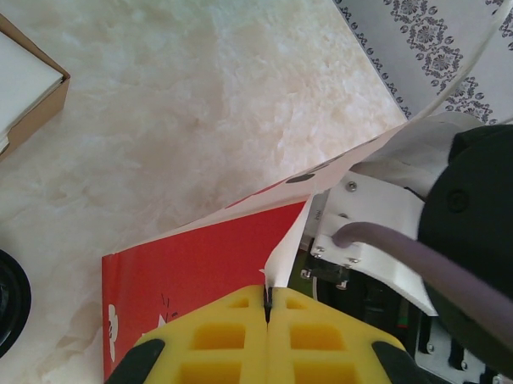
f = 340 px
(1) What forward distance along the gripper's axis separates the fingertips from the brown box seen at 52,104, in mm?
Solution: 195 millimetres.
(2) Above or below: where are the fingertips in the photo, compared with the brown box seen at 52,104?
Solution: The fingertips appear below the brown box seen at 52,104 in the photo.
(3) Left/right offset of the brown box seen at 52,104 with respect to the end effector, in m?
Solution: 0.174 metres left, more or less.
